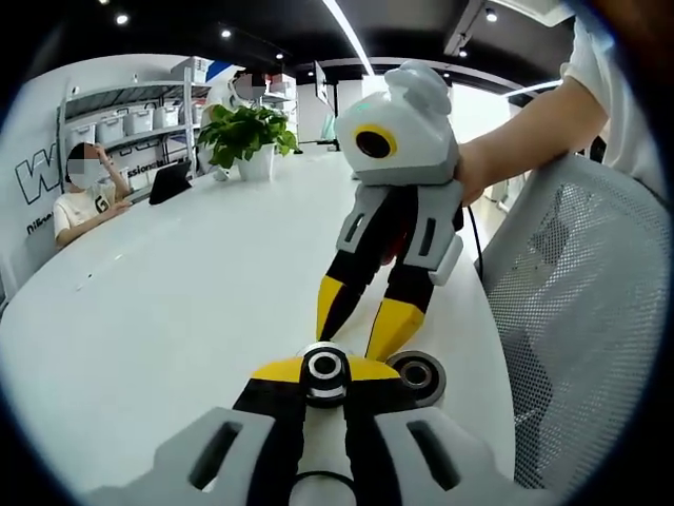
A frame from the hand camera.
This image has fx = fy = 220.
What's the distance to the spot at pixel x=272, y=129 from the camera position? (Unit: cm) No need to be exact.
Roughly 65 centimetres from the viewpoint.

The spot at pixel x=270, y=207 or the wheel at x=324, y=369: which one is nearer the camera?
The wheel at x=324, y=369 is closer.

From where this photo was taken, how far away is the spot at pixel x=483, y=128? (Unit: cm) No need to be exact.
Around 382 centimetres.

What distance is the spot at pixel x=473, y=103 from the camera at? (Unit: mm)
I'd estimate 3652 millimetres.

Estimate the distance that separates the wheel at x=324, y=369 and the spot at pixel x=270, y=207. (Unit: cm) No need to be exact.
Around 40 centimetres, point to point.

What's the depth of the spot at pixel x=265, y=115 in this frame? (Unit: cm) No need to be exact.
The depth is 64 centimetres.

